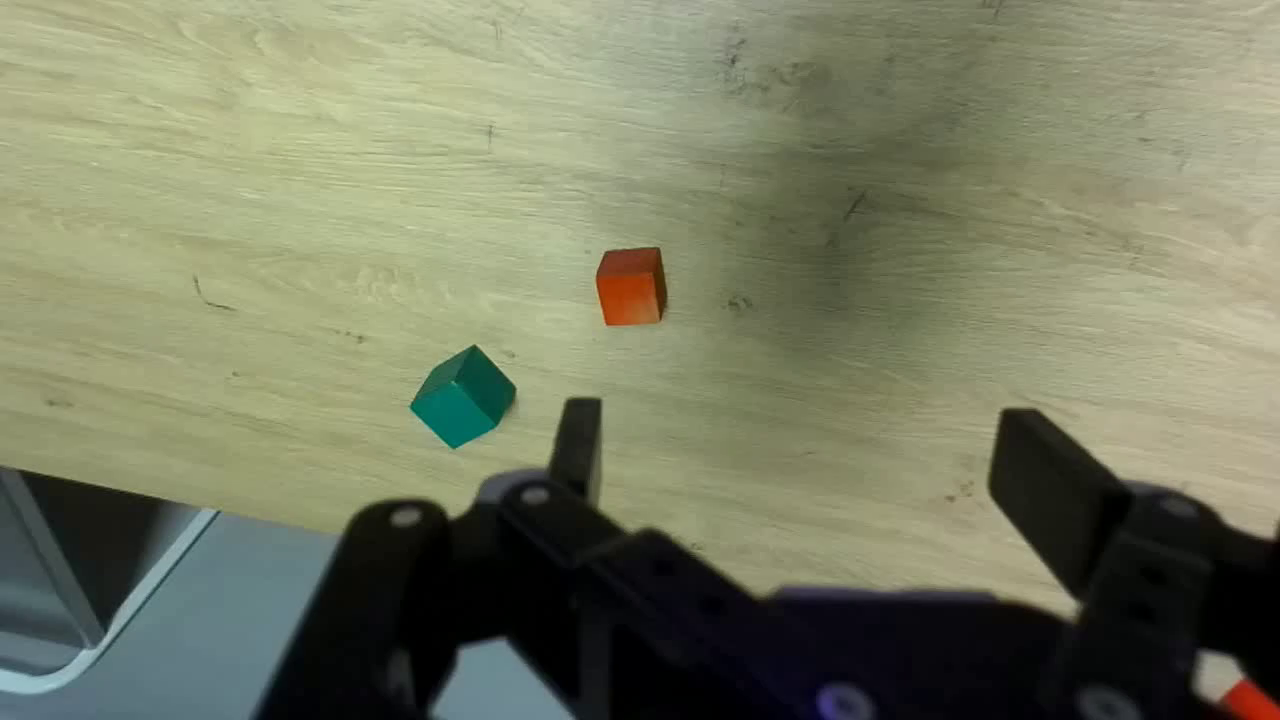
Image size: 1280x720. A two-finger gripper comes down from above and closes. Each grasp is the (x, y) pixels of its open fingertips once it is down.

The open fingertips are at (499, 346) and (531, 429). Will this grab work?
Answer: No

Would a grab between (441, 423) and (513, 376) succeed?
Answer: Yes

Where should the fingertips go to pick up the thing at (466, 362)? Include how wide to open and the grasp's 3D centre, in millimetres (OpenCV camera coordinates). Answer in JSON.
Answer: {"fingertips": [[412, 379], [519, 411]], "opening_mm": 89, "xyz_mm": [-145, 26, 596]}

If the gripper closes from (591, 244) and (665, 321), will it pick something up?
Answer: Yes

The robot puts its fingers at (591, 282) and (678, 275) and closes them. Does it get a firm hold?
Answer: Yes

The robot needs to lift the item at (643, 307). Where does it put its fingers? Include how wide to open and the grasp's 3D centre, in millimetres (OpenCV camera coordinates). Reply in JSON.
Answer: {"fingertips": [[591, 284], [678, 279]], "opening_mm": 62, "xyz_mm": [-7, -57, 517]}

